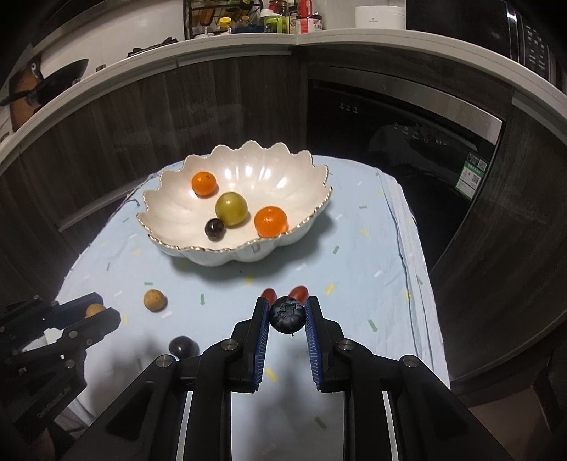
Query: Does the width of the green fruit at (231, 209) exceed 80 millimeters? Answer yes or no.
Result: no
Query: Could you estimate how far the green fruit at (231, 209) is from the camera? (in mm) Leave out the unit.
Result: 293
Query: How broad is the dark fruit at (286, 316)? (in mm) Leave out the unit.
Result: 20
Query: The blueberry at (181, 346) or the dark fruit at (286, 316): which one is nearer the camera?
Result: dark fruit
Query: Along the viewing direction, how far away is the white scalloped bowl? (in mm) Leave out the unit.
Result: 373
